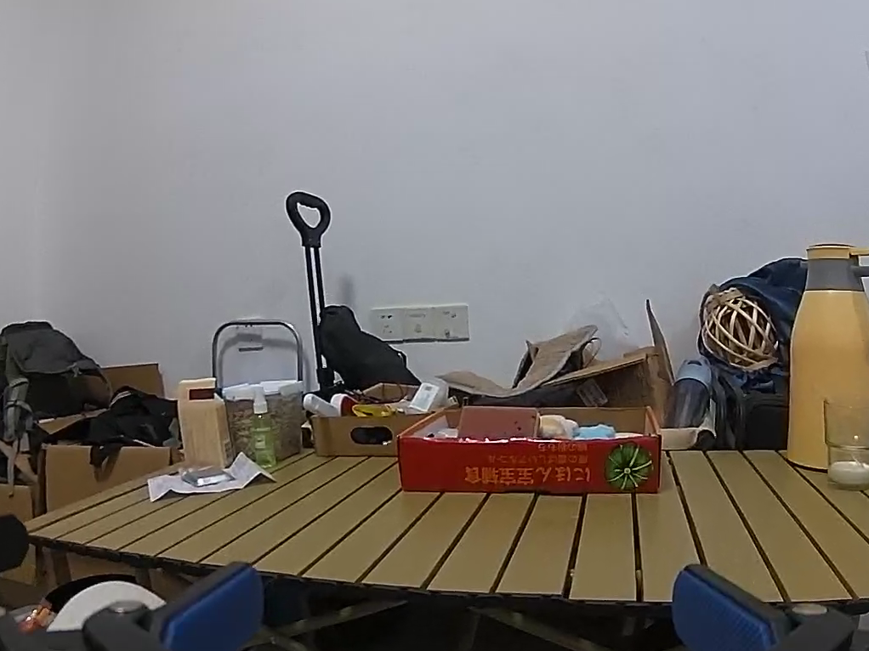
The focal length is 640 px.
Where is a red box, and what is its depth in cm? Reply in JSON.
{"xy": [627, 464], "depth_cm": 73.1}
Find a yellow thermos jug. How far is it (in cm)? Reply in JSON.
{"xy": [839, 345], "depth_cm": 72.8}
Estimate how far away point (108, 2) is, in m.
1.603
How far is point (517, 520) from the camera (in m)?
0.669
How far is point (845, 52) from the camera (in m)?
1.226
